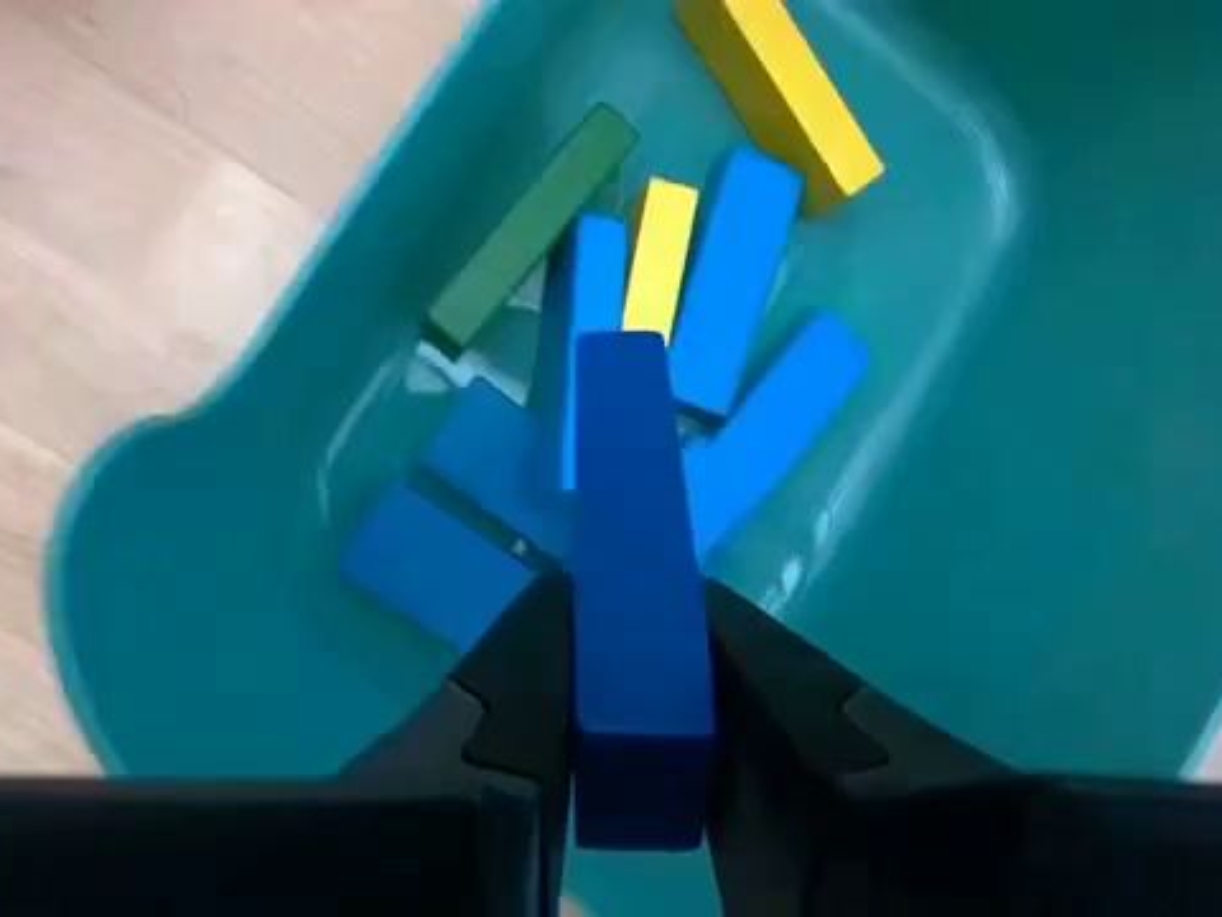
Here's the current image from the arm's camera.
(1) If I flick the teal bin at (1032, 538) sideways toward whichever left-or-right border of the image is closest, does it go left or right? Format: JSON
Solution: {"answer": "right"}
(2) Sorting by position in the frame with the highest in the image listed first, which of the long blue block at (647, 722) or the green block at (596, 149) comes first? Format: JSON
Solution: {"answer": "the green block"}
